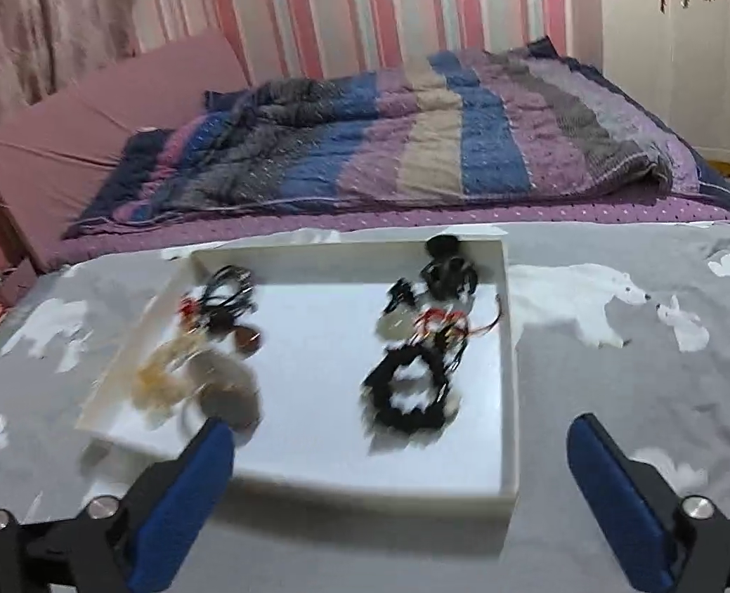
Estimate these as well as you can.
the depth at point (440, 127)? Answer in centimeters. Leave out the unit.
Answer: 130.4
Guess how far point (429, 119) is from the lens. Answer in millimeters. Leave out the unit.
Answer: 1394
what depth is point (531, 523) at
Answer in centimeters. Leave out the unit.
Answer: 21.5
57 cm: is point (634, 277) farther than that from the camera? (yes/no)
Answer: no
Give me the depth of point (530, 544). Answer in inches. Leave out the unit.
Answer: 8.1
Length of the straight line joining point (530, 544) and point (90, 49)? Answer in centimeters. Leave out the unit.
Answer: 229.9
